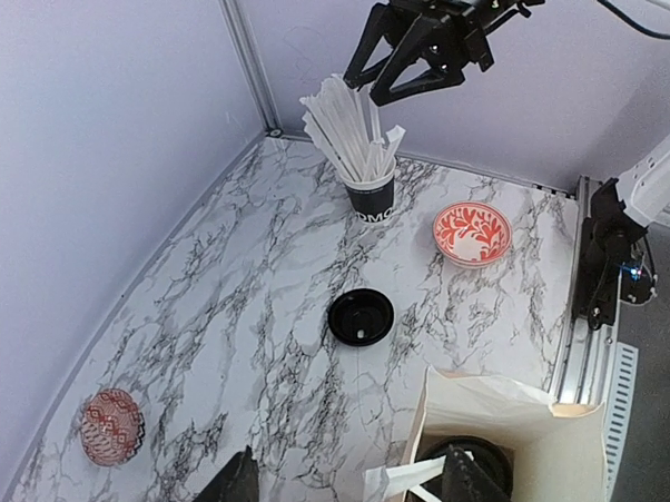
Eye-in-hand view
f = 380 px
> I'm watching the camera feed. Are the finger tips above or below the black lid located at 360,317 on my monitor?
below
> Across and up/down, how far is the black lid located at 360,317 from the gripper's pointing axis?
17 mm right; 184 mm down
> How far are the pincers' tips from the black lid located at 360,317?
about 427 mm
